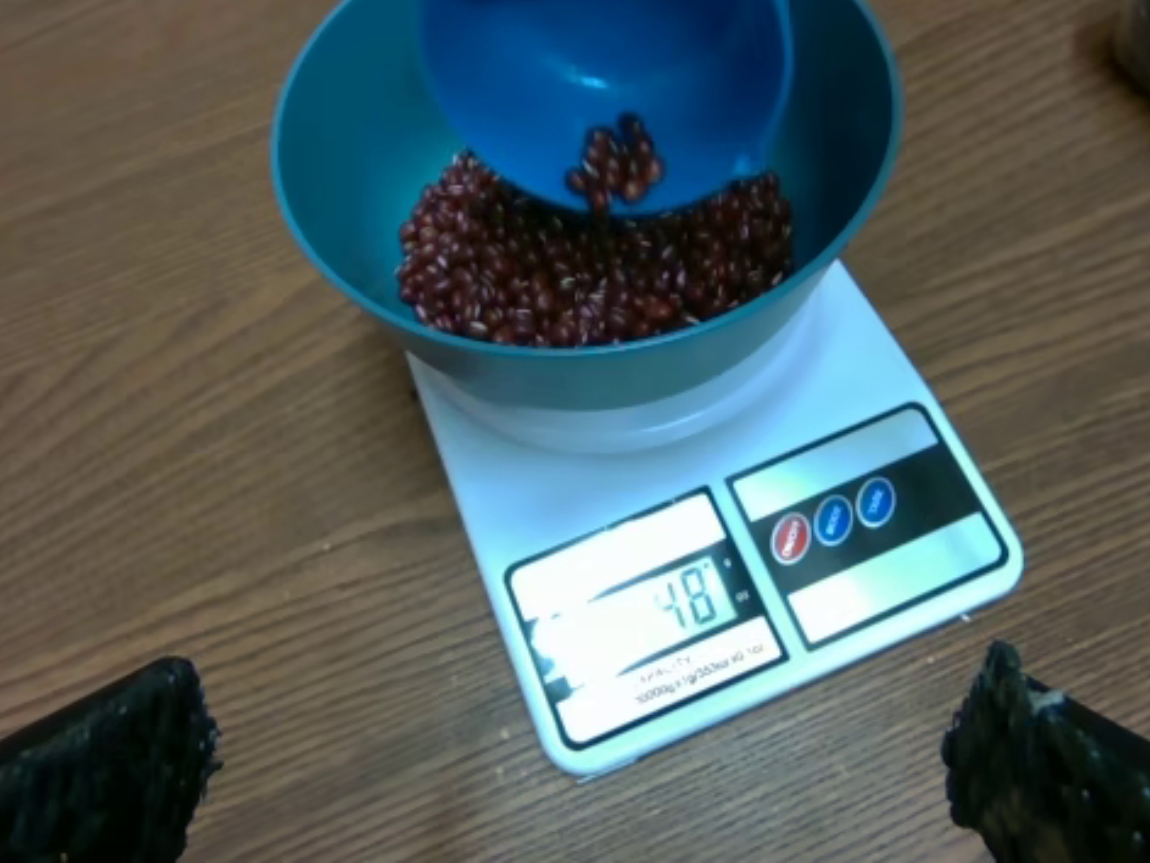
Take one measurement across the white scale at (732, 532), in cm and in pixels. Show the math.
Real span ≈ 15.1 cm
Edge pixels: (482, 575), (941, 409)
Apparent span = sqrt((941 - 482)^2 + (575 - 409)^2) = 488 px
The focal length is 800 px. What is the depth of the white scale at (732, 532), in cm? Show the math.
Depth = focal length * real span / apparent span = 800 * 15.1 / 488 = 24.8 cm
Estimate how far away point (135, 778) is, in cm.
8.2
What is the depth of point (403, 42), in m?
0.251
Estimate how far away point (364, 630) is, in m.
0.251
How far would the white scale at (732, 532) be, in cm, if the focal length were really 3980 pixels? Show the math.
Depth = focal length * real span / apparent span = 3980 * 15.1 / 488 = 123.2 cm
